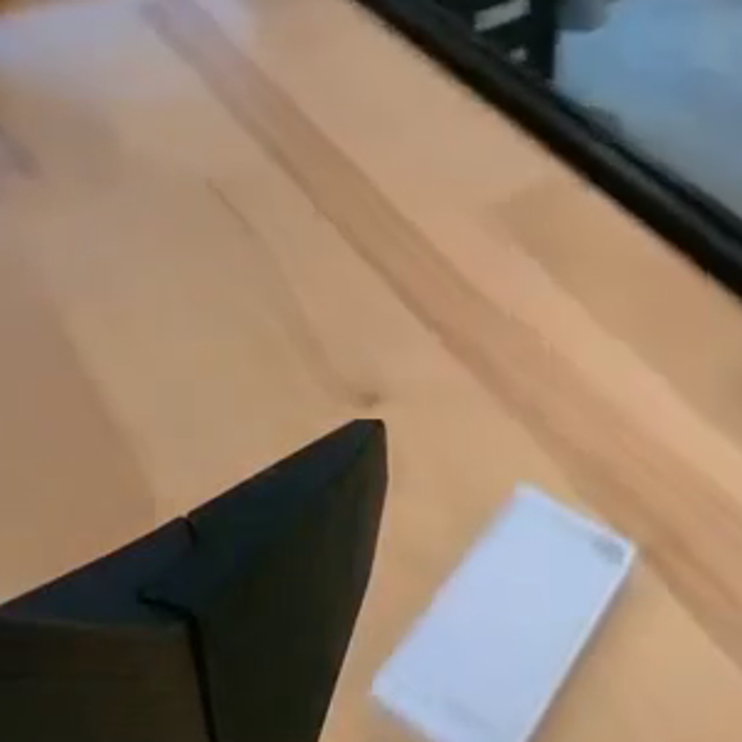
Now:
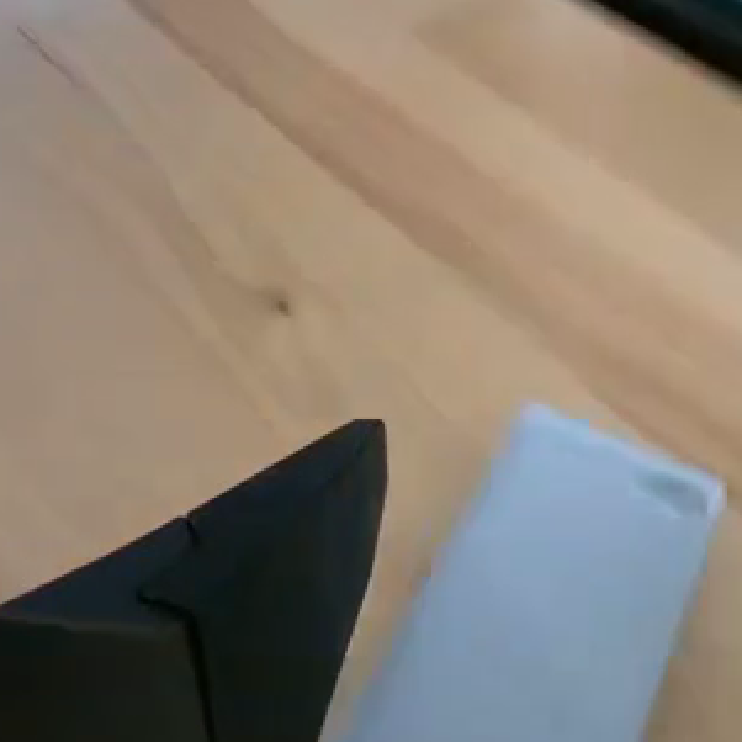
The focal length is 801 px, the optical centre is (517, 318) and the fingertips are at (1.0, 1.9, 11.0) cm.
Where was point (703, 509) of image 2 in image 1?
[621, 562]
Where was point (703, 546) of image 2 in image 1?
[616, 586]
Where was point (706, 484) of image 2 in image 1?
[626, 545]
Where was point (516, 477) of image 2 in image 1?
[505, 533]
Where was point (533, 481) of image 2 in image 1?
[515, 537]
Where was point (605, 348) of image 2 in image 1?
[581, 452]
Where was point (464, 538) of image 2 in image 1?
[460, 577]
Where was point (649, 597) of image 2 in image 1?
[575, 611]
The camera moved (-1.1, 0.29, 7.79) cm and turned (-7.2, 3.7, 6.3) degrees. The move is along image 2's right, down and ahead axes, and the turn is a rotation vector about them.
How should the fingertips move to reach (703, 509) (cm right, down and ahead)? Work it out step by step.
Match in image 1: (621, 562)
Lens distortion: small
With the camera's turn undone = (621, 562) rotated by (7.2, -3.7, -6.3) degrees = (586, 445)
Shift in x = 586 - 703 = -117 px
Pixels from centre = 586 - 517 = 69 px
Depth = (focal length · move right - pixels from centre · move ahead) / shift = (801 · (-1.1) - 69 · 7.79) / (-117) = (-881.1 - 537.51) / (-117) = -1418.61 / (-117) = 12.1 cm
Right of the camera = (x - centre x) · depth / focal length = (703 - 517) · 12.1 / 801 = 2.8 cm
Down from the camera = (y - centre y) · depth / focal length = (509 - 318) · 12.1 / 801 = 2.9 cm
From the fingertips = (right, down, depth) - fingertips = (2.8, 2.9, 12.1) - (1.0, 1.9, 11.0) = (1.8, 1.0, 1.1) cm
If I closed now, would that point be between the fingertips? maybe
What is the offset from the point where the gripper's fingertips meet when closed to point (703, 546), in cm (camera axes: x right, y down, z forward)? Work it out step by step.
Match in image 1: (616, 586)
Lens distortion: small
With the camera's turn undone = (616, 586) rotated by (7.2, -3.7, -6.3) degrees = (584, 468)
Shift in x = 584 - 703 = -119 px
Pixels from centre = 584 - 517 = 67 px
Depth = (focal length · move right - pixels from centre · move ahead) / shift = (801 · (-1.1) - 67 · 7.79) / (-119) = (-881.1 - 521.93) / (-119) = -1403.03 / (-119) = 11.8 cm
Right of the camera = (x - centre x) · depth / focal length = (703 - 517) · 11.8 / 801 = 2.7 cm
Down from the camera = (y - centre y) · depth / focal length = (546 - 318) · 11.8 / 801 = 3.4 cm
From the fingertips = (right, down, depth) - fingertips = (2.7, 3.4, 11.8) - (1.0, 1.9, 11.0) = (1.7, 1.5, 0.8) cm
If I closed now, would that point be between the fingertips? maybe
